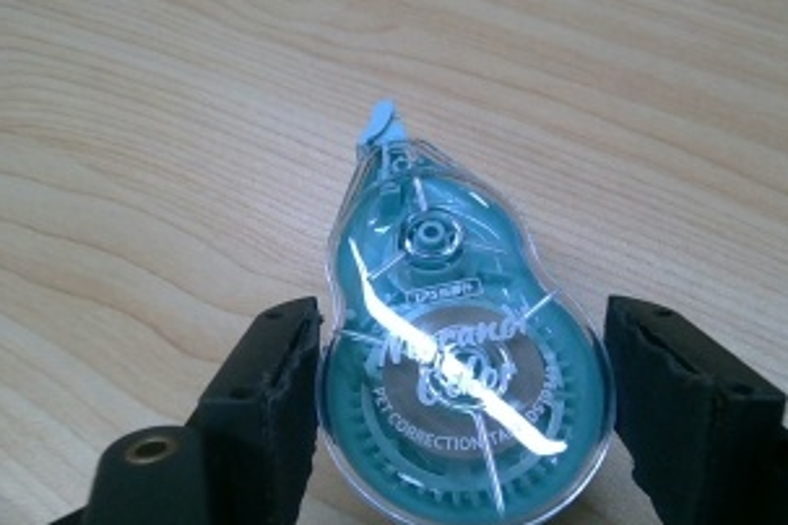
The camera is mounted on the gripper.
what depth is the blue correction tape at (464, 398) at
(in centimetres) It's roughly 7.9 cm from the lens.
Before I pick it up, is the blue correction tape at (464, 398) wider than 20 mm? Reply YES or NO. YES.
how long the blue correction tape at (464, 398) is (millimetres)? Around 57 mm, longest side.
